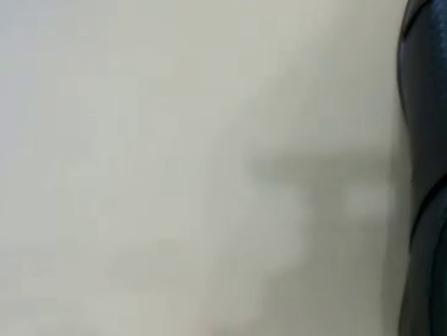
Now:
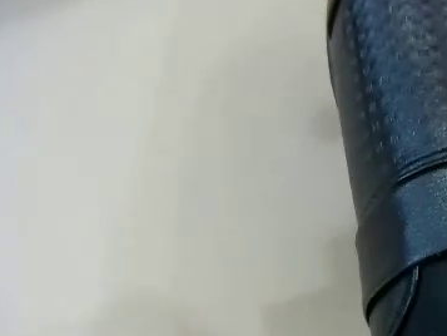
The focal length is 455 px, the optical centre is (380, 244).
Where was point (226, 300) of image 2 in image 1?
[226, 258]
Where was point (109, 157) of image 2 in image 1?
[152, 81]
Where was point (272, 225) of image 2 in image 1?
[296, 196]
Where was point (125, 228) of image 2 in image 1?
[145, 157]
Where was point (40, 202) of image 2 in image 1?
[61, 104]
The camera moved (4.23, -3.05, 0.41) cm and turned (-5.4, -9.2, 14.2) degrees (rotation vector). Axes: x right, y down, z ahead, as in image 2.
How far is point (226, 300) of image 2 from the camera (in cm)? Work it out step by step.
Match in image 1: (226, 258)
Lens distortion: too large to triangulate
Estimated depth ~ 24.0 cm
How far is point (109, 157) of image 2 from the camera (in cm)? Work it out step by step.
Match in image 1: (152, 81)
Lens distortion: too large to triangulate
Estimated depth ~ 21.7 cm
